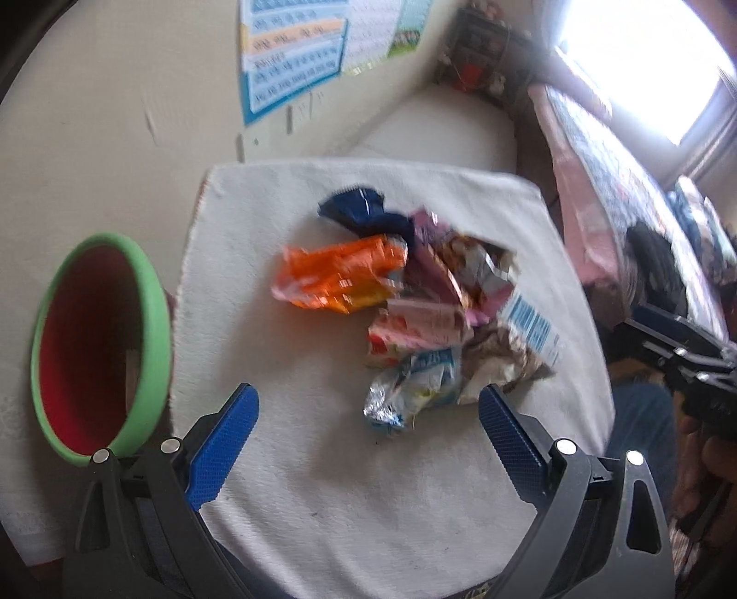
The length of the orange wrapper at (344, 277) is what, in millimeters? around 114 mm
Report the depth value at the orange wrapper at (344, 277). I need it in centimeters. around 22.5 cm
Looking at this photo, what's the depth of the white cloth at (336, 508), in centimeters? around 19.4 cm
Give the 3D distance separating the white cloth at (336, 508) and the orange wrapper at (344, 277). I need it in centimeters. around 19.5 cm
